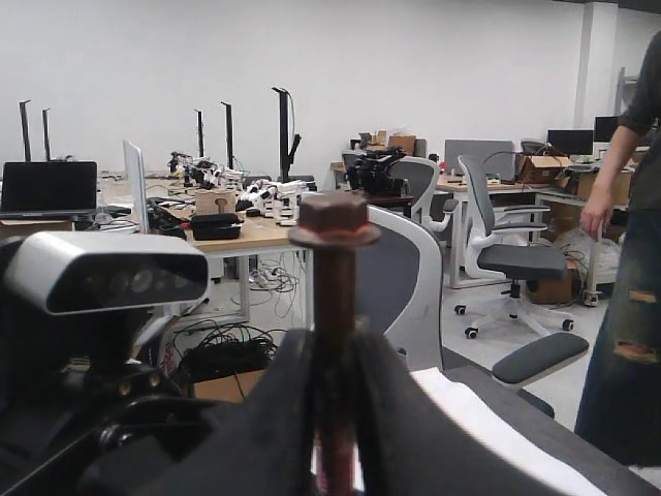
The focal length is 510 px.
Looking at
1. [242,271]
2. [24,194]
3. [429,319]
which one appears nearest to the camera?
[429,319]

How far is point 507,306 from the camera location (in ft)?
9.553

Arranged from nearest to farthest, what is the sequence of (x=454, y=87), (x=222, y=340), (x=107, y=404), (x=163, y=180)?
(x=107, y=404)
(x=222, y=340)
(x=163, y=180)
(x=454, y=87)

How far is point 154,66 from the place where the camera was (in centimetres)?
435.6

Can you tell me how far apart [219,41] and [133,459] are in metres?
4.701

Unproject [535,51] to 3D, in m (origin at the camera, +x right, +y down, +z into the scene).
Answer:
(2.190, -1.851, 5.467)

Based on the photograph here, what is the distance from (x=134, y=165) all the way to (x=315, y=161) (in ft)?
9.735

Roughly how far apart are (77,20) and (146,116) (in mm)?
882

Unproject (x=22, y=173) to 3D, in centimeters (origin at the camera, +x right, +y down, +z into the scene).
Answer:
(-111.3, -18.3, 184.1)

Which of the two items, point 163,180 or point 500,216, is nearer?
point 500,216

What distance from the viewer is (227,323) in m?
2.886

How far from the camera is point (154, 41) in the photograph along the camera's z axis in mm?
4312

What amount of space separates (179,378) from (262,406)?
2.035 metres

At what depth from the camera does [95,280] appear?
18.0 centimetres

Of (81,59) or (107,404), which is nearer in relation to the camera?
(107,404)

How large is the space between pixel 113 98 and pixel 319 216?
4.728m

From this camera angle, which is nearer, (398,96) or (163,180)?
(163,180)

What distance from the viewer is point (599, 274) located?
326.1 cm

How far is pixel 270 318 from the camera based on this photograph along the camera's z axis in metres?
2.969

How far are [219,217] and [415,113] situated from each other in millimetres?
3712

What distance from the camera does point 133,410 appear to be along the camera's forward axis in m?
0.173

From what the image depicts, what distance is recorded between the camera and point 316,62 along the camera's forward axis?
472.6 centimetres

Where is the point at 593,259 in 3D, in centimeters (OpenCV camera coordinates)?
(164.4, 22.5, 319.8)
